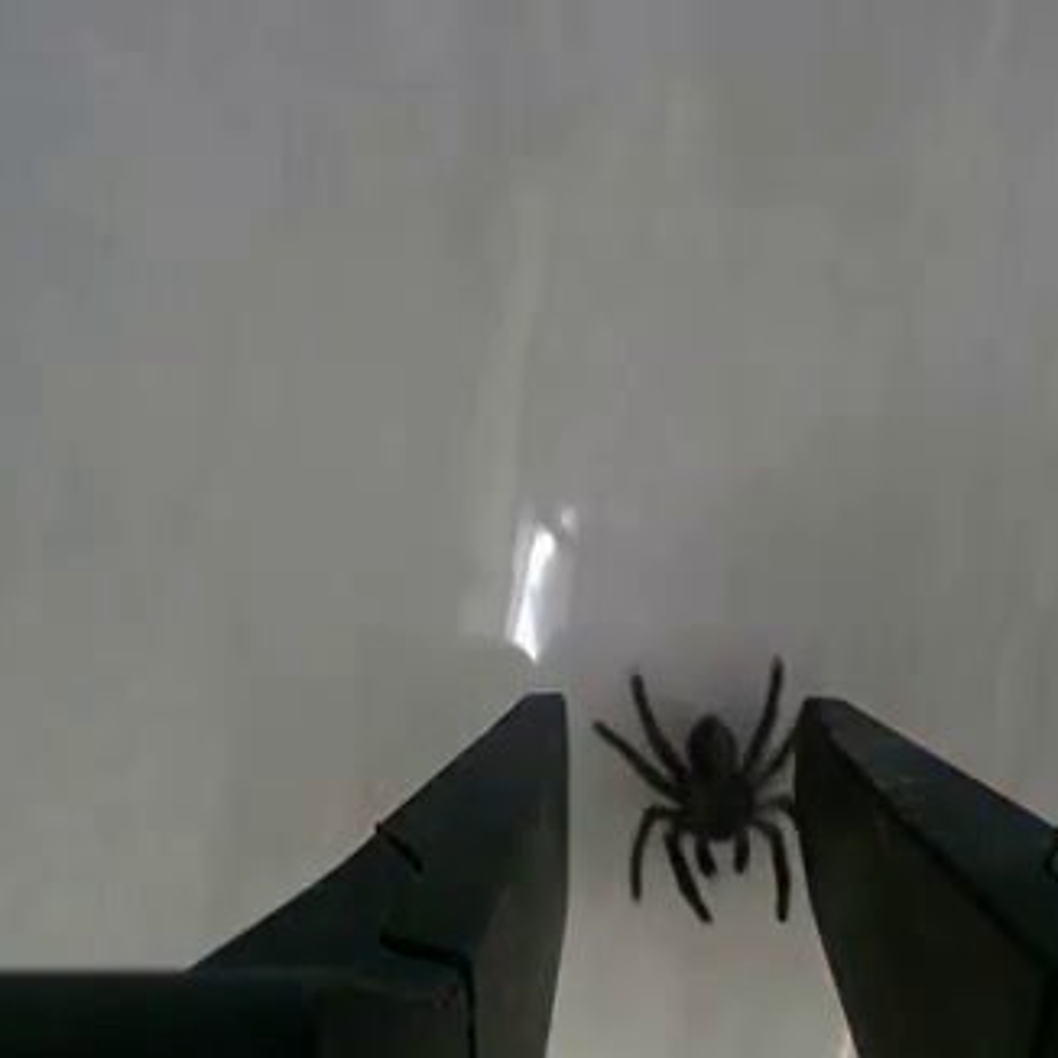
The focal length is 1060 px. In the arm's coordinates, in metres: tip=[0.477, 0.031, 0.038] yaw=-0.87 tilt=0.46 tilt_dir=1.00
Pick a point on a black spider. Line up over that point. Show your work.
Black spider: pixel (712, 780)
Spot straight below the gripper: (717, 740)
Gap right in the image ~ 0.000 m
Gap up in the image ~ -0.005 m
Image right, in the arm's axes = (cos(yaw), sin(yaw)) = (cos(-0.87), sin(-0.87)) = (0.645, -0.764)
Image up, in the arm's axes = (-sin(yaw), cos(yaw)) = (0.764, 0.645)
Move = gap right * image right + gap up * image up = 0.000 * (0.645, -0.764) + (-0.005) * (0.764, 0.645) = (-0.004, -0.003) m
Target = tip + move = (0.477, 0.031) + (-0.004, -0.003) = (0.473, 0.028) m
Length of the move = sqrt((-0.004)**2 + (-0.003)**2) = 0.005 m
Lined up to begin with (within 0.02 m)? 0.005 < 0.02, so yes
